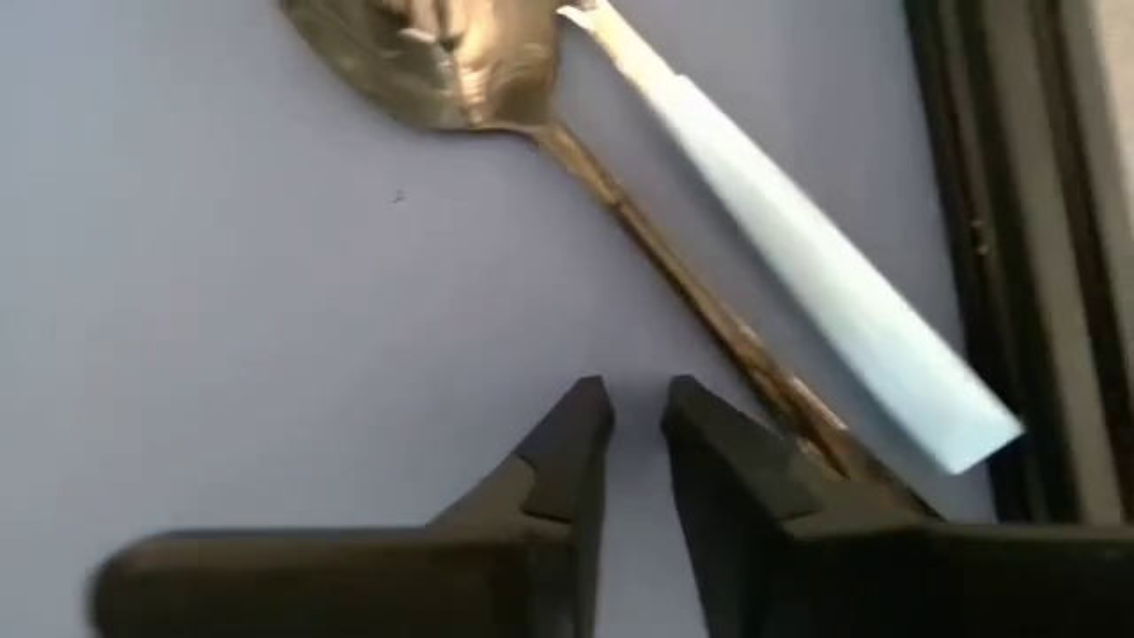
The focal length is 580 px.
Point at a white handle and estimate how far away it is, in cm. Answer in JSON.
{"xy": [918, 380], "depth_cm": 9.4}
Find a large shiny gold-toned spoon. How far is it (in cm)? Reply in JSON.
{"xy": [447, 61], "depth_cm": 9.2}
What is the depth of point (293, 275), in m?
0.10
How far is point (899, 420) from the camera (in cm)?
9.7
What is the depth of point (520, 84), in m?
0.09
